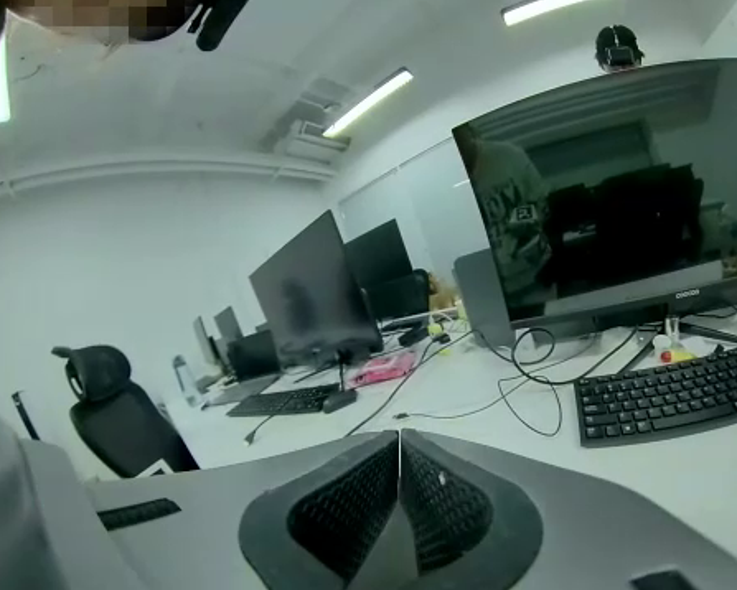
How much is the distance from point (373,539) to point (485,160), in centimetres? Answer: Roughly 45.4 centimetres.
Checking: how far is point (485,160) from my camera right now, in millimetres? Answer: Roughly 345 millimetres.
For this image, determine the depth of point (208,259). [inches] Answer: Roughly 103.5 inches.
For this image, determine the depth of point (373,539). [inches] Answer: Roughly 3.0 inches.
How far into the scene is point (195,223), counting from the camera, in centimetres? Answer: Roughly 259.6 centimetres.
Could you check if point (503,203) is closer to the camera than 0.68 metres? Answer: Yes.
